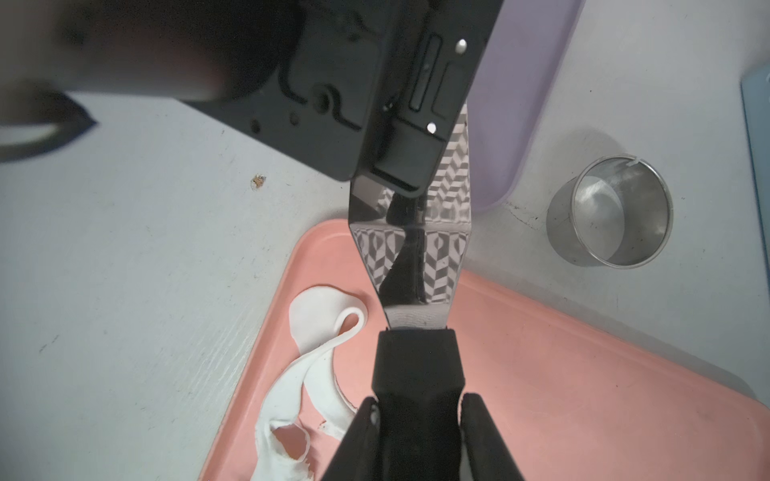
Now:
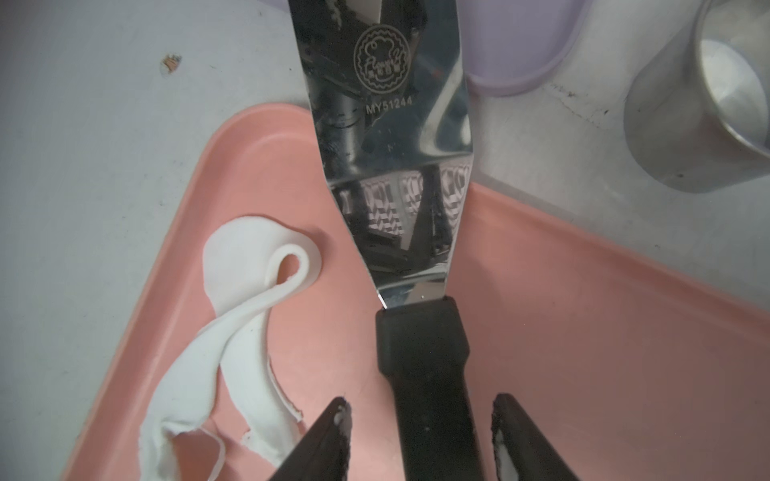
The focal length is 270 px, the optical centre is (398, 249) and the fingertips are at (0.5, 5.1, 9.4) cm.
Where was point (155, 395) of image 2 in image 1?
[263, 404]
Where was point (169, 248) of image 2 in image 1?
[270, 309]
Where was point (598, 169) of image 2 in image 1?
[532, 252]
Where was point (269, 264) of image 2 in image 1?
[338, 319]
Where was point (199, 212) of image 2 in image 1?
[289, 284]
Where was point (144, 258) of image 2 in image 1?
[247, 314]
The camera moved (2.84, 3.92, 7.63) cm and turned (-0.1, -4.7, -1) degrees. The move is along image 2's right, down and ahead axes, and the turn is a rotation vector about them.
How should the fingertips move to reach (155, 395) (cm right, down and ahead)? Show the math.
Same point in image 1: (263, 404)
Lens distortion: small
With the camera's turn undone = (263, 404) rotated by (0.1, 4.7, 1) degrees = (287, 396)
Shift in x = 287 − 155 = 132 px
Pixels from centre = 287 − 398 = -111 px
Depth = (focal length × move right − pixels from centre × move ahead) ÷ shift = (270 × 2.84 − (-111) × 7.63) ÷ 132 = (766.8 − (-846.93)) ÷ 132 = 1613.73 ÷ 132 = 12.2 cm
Right of the camera ≈ -11.1 cm
Down from the camera ≈ 6.2 cm
From the fingertips = (right, down, depth) − fingertips = (-11.1, 6.2, 12.2) − (0.5, 5.1, 9.4) = (-11.6, 1.1, 2.8) cm
Between the fingers? no
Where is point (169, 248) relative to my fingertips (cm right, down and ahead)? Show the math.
Same point in image 1: (270, 309)
Lens distortion: small
With the camera's turn undone = (270, 309) rotated by (0.1, 4.7, 1) degrees = (295, 304)
Shift in x = 295 − 169 = 126 px
Pixels from centre = 295 − 398 = -103 px
Depth = (focal length × move right − pixels from centre × move ahead) ÷ shift = (270 × 2.84 − (-103) × 7.63) ÷ 126 = (766.8 − (-785.89)) ÷ 126 = 1552.69 ÷ 126 = 12.3 cm
Right of the camera = (x − centre x) × depth ÷ focal length = (169 − 398) × 12.3 ÷ 270 = -10.4 cm
Down from the camera = (y − centre y) × depth ÷ focal length = (248 − 249) × 12.3 ÷ 270 = 0.0 cm
From the fingertips = (right, down, depth) − fingertips = (-10.4, 0.0, 12.3) − (0.5, 5.1, 9.4) = (-10.9, -5.1, 2.9) cm
Between the fingers? no
